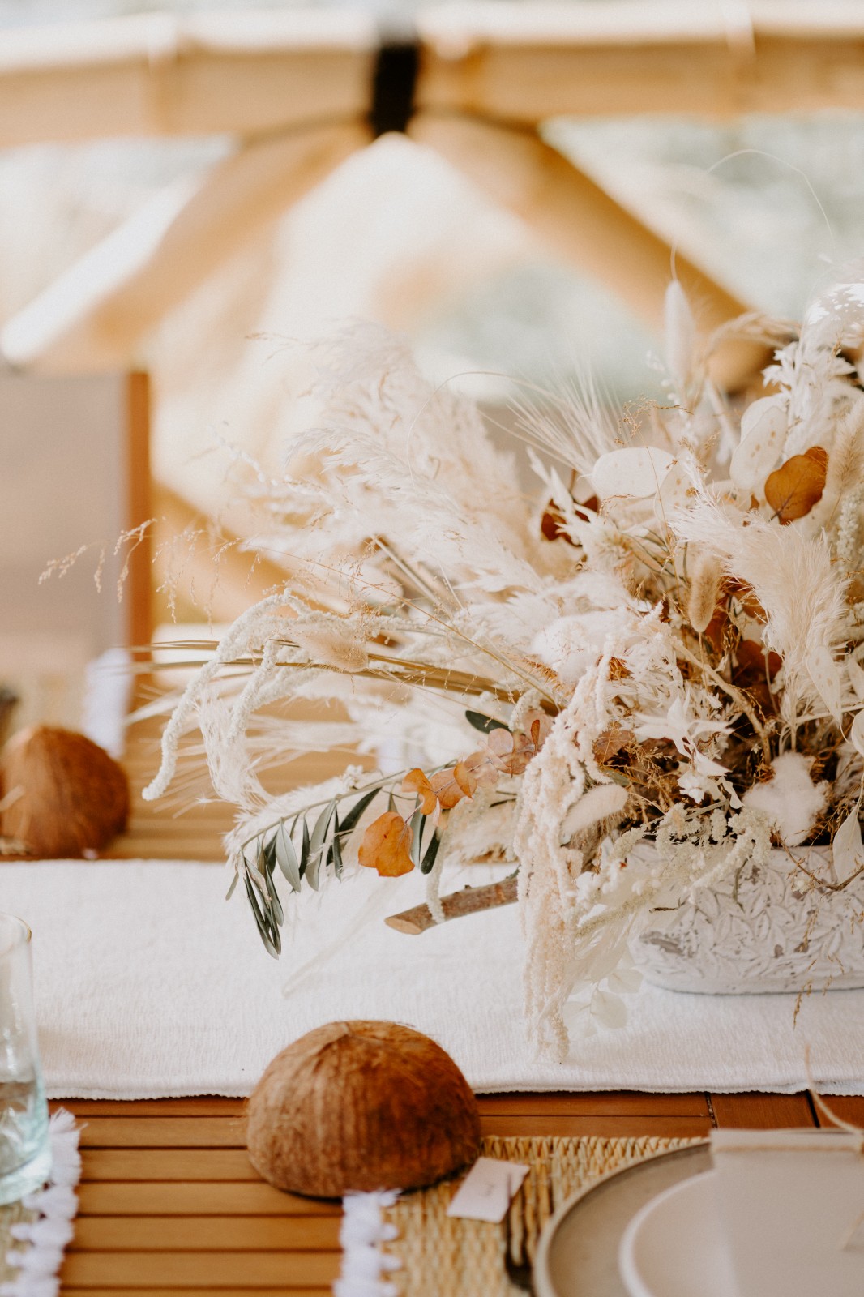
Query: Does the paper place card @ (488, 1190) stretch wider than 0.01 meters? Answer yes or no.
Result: yes
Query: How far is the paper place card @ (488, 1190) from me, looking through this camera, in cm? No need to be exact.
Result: about 88 centimeters
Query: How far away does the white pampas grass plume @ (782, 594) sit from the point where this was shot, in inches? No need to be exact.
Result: about 37 inches
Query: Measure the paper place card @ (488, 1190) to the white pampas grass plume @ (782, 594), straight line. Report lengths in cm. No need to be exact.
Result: about 32 centimeters
